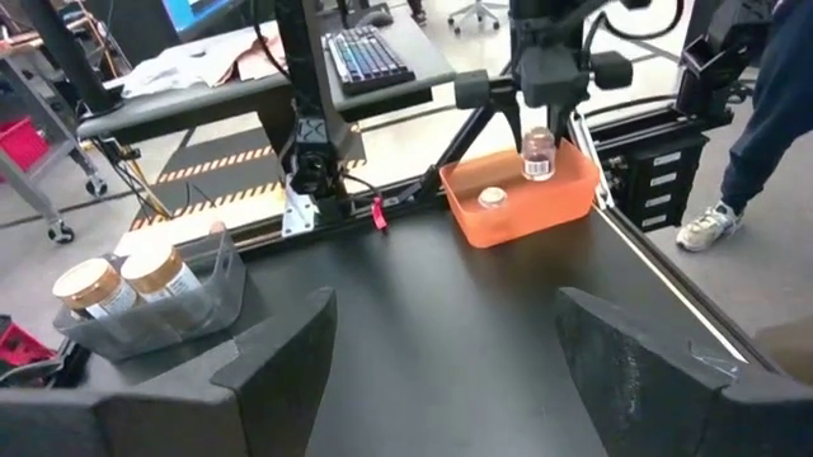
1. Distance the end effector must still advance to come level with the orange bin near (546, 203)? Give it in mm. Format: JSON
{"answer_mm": 402}
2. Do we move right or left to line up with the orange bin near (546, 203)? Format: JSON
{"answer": "right"}
